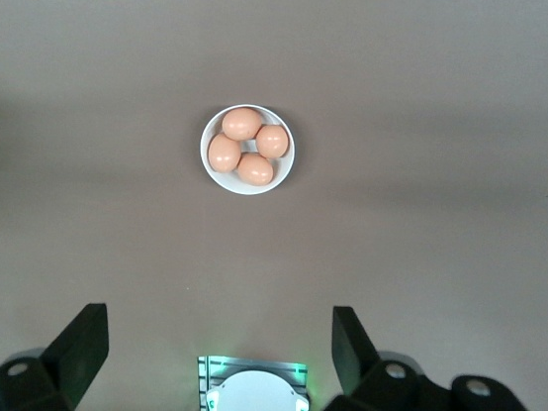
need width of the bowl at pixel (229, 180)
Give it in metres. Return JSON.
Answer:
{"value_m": 0.122}
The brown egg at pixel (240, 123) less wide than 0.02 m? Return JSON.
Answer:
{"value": false}
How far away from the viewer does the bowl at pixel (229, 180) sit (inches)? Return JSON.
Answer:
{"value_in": 20.2}
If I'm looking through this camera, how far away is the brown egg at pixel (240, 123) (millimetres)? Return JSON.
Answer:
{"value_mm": 472}
